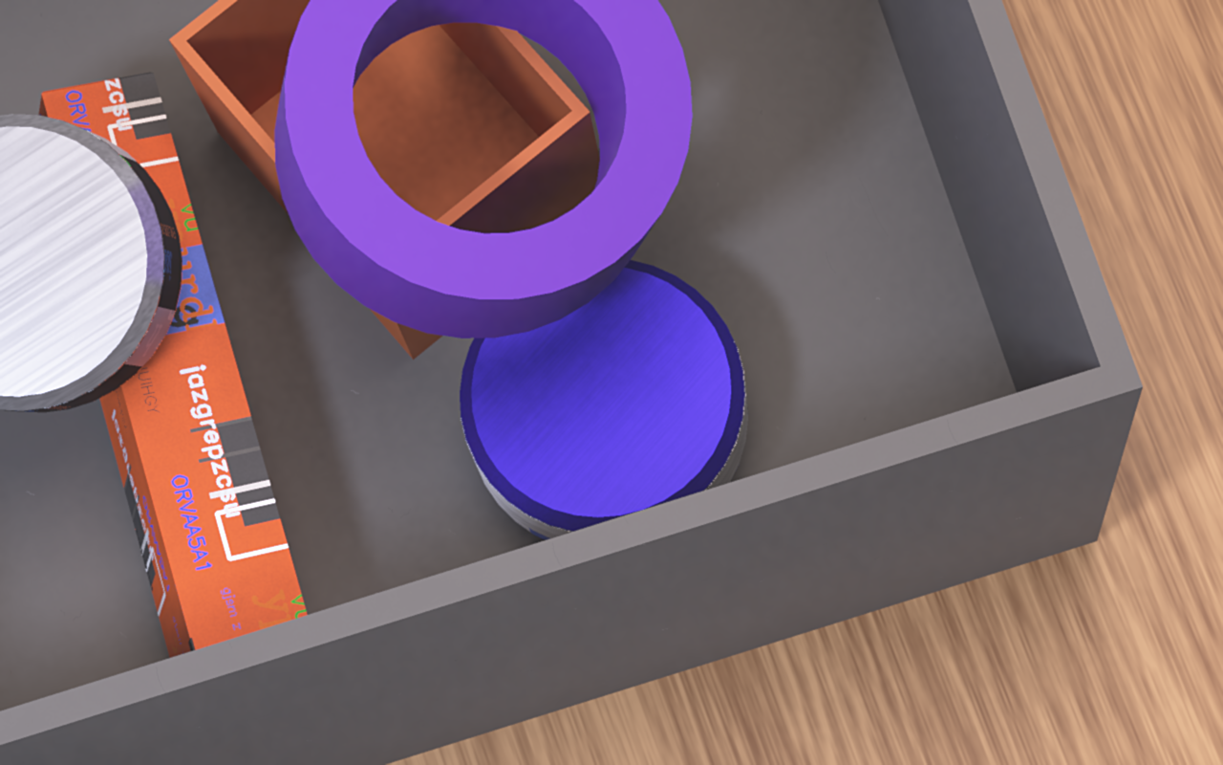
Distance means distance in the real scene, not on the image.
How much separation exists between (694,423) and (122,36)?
233 mm

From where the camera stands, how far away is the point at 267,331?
1049mm

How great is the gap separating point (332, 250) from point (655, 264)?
5.54 inches

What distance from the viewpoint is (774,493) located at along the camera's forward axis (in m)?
0.85

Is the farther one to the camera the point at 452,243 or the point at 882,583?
the point at 882,583

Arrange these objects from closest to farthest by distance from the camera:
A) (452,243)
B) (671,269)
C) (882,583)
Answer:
(452,243)
(882,583)
(671,269)

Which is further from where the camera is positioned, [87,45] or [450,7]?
[87,45]

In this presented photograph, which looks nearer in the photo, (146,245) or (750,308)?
(146,245)

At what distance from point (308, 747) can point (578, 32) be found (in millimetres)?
216

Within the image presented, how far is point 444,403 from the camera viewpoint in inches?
40.90

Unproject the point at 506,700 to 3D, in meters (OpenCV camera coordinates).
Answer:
(-0.030, 0.092, 0.978)

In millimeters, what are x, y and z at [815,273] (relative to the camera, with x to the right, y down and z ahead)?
(63, -34, 1042)

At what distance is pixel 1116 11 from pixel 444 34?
0.693 feet

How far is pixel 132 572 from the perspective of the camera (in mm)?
1031

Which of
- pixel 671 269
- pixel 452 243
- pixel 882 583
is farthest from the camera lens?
pixel 671 269

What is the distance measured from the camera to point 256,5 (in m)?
1.01

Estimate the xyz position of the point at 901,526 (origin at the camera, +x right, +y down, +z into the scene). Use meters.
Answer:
(0.079, 0.039, 0.919)

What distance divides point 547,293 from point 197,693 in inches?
5.89

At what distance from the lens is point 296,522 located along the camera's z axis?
3.385ft

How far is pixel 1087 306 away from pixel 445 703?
223 mm

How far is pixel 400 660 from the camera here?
892 mm

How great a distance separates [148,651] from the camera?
1024 mm

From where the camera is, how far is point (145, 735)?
886 mm
